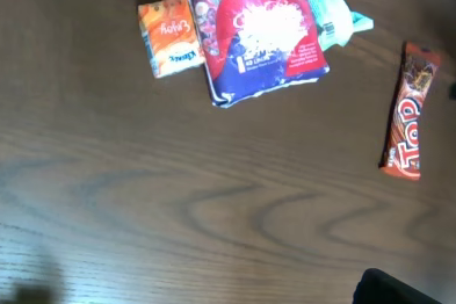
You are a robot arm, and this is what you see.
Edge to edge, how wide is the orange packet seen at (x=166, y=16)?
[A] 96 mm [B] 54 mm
B
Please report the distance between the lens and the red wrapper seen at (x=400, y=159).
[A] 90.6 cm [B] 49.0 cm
B
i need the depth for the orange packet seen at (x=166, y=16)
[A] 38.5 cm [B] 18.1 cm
A
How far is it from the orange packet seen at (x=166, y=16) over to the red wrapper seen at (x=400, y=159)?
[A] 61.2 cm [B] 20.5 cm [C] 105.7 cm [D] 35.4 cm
D
